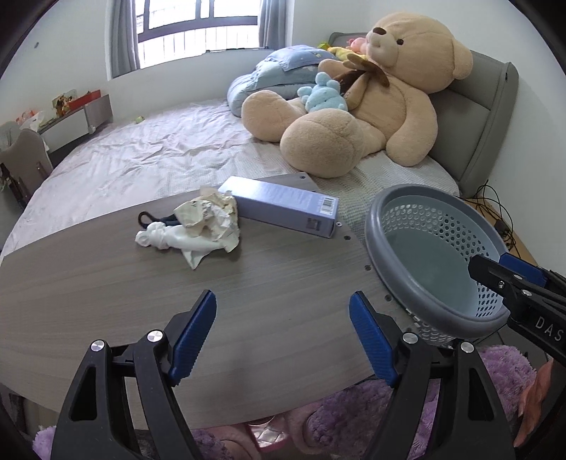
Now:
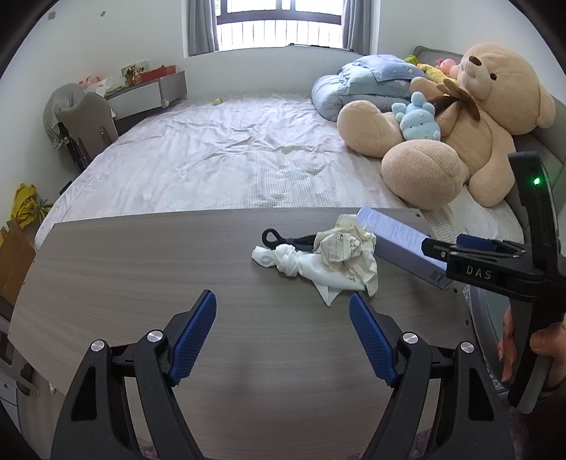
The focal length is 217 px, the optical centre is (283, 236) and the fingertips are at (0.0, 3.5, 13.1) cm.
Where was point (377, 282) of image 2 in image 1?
[237, 238]
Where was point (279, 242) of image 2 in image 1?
[152, 222]
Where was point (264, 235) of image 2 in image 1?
[139, 219]
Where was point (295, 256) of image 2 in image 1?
[163, 229]
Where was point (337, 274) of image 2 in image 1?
[199, 238]
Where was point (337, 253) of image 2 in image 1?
[192, 218]
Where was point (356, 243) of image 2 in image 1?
[206, 205]
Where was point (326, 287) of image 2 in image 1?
[190, 252]
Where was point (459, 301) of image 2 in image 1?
[353, 247]
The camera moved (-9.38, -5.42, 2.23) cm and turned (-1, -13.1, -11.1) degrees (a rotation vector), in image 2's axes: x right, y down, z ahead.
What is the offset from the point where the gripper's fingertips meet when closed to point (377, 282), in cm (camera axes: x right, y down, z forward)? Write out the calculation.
Match in image 1: (237, 238)
Lens distortion: too large to triangulate
Depth ≈ 20.4 cm
Right of the camera ≈ 9.6 cm
Down from the camera ≈ 4.6 cm
Offset = (right, down, depth) - fingertips = (9.6, 4.6, 20.4) - (0.0, 3.5, 13.1) = (9.6, 1.1, 7.3) cm
If I closed now, would that point be between the fingertips? no
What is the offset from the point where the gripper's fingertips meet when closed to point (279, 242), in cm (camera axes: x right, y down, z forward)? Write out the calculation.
Match in image 1: (152, 222)
Lens distortion: too large to triangulate
Depth ≈ 24.4 cm
Right of the camera = (x - centre x) · depth / focal length = (279 - 283) · 24.4 / 217 = -0.4 cm
Down from the camera = (y - centre y) · depth / focal length = (242 - 236) · 24.4 / 217 = 0.7 cm
Offset = (right, down, depth) - fingertips = (-0.4, 0.7, 24.4) - (0.0, 3.5, 13.1) = (-0.4, -2.8, 11.3) cm
If I closed now, would that point be between the fingertips? no
